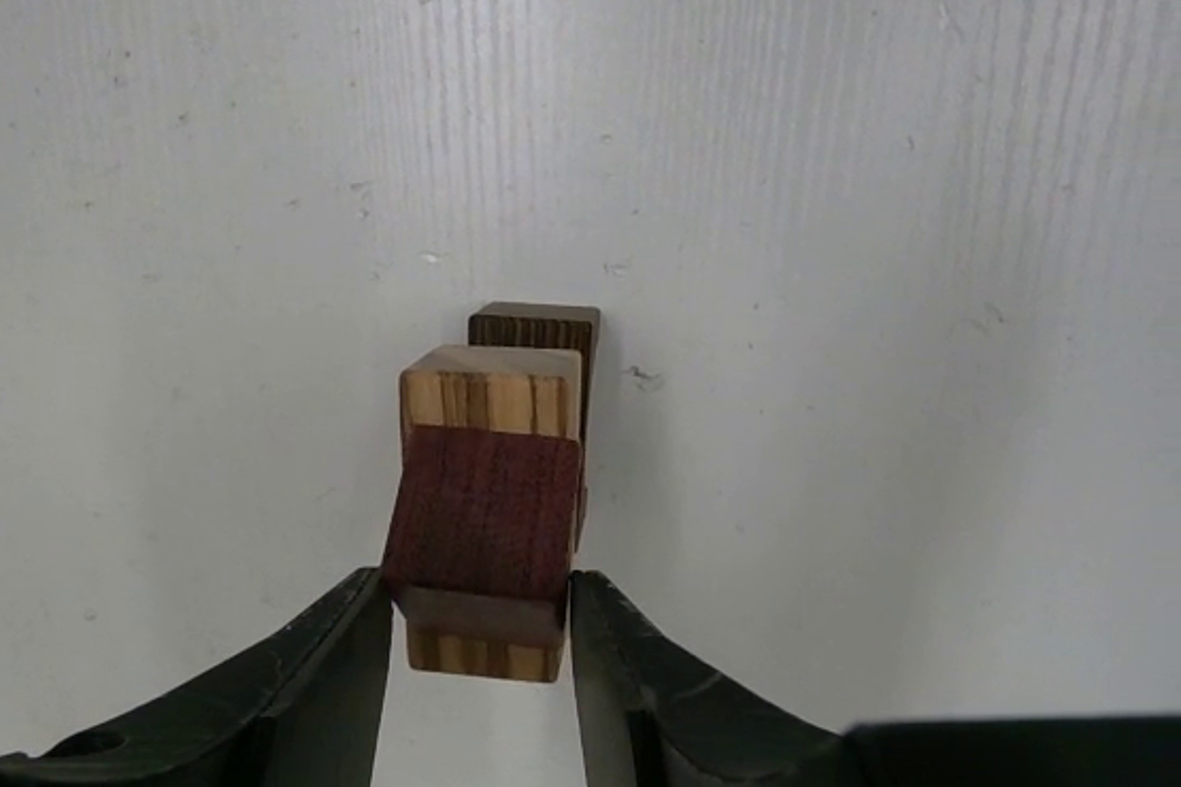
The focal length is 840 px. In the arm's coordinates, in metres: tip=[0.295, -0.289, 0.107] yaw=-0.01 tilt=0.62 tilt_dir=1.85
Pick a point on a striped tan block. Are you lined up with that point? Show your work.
Striped tan block: at (490, 390)
Going straight down, the gripper lands at: (473, 587)
Error right in the picture ≈ 0.003 m
Error up in the picture ≈ 0.035 m
Picture right, in the arm's axes = (cos(yaw), sin(yaw)) = (cos(-0.01), sin(-0.01)) = (1.000, -0.010)
Picture up, in the arm's axes = (-sin(yaw), cos(yaw)) = (0.010, 1.000)
Move = error right × picture right + error up × picture up = 0.003 × (1.000, -0.010) + 0.035 × (0.010, 1.000) = (0.003, 0.035) m
Target = tip + move = (0.295, -0.289) + (0.003, 0.035) = (0.298, -0.254) m
Distance to move = √(0.003² + 0.035²) = 0.035 m
Lined up (within 0.02 m)? 0.035 ≥ 0.02, so no
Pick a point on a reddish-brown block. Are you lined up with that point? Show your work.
Reddish-brown block: at (484, 507)
Going straight down, the gripper lands at: (473, 587)
Error right in the picture ≈ 0.003 m
Error up in the picture ≈ 0.016 m
Picture right, in the arm's axes = (cos(yaw), sin(yaw)) = (cos(-0.01), sin(-0.01)) = (1.000, -0.010)
Picture up, in the arm's axes = (-sin(yaw), cos(yaw)) = (0.010, 1.000)
Move = error right × picture right + error up × picture up = 0.003 × (1.000, -0.010) + 0.016 × (0.010, 1.000) = (0.003, 0.016) m
Target = tip + move = (0.295, -0.289) + (0.003, 0.016) = (0.298, -0.273) m
Distance to move = √(0.003² + 0.016²) = 0.016 m
Lined up (within 0.02 m)? 0.016 < 0.02, so yes
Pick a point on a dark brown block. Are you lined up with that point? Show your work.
Dark brown block: at (533, 326)
Going straight down, the gripper lands at: (473, 587)
Error right in the picture ≈ 0.001 m
Error up in the picture ≈ 0.040 m
Picture right, in the arm's axes = (cos(yaw), sin(yaw)) = (cos(-0.01), sin(-0.01)) = (1.000, -0.010)
Picture up, in the arm's axes = (-sin(yaw), cos(yaw)) = (0.010, 1.000)
Move = error right × picture right + error up × picture up = 0.001 × (1.000, -0.010) + 0.040 × (0.010, 1.000) = (0.001, 0.040) m
Target = tip + move = (0.295, -0.289) + (0.001, 0.040) = (0.296, -0.249) m
Distance to move = √(0.001² + 0.040²) = 0.040 m
Lined up (within 0.02 m)? 0.040 ≥ 0.02, so no
